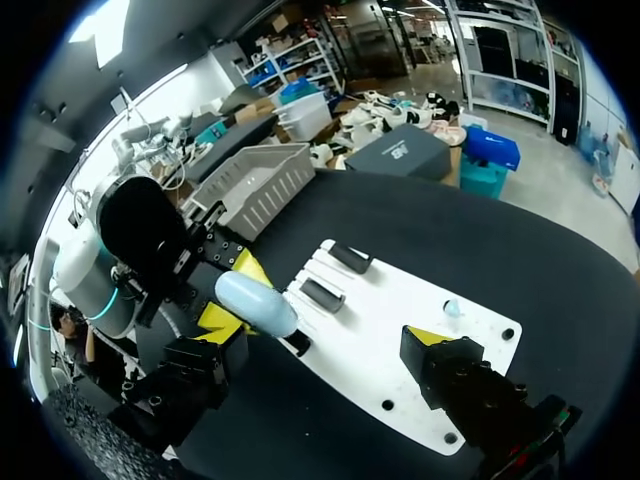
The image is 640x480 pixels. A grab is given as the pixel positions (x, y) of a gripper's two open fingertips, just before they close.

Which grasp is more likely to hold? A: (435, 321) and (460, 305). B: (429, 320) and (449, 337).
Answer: A

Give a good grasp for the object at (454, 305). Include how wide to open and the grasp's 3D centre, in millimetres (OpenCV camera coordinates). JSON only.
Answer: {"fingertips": [[435, 307], [464, 322]], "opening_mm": 37, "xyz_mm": [130, 67, 185]}

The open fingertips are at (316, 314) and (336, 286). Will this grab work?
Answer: Yes

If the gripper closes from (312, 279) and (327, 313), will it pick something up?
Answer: No

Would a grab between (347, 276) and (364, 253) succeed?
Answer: Yes

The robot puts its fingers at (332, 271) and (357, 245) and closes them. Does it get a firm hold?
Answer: Yes

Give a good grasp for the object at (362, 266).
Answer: [[342, 275], [361, 249]]

